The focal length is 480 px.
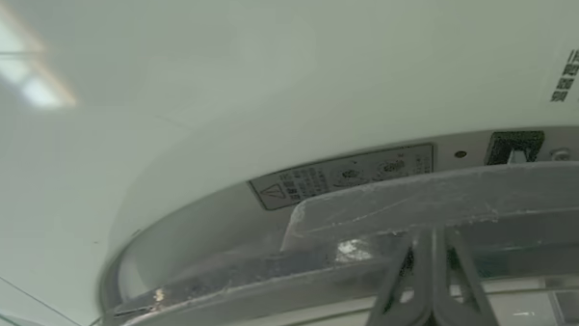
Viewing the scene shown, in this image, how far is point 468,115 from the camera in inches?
4.59

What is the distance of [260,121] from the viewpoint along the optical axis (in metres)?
0.13

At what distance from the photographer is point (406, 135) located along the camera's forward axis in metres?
0.12

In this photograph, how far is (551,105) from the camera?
110 mm
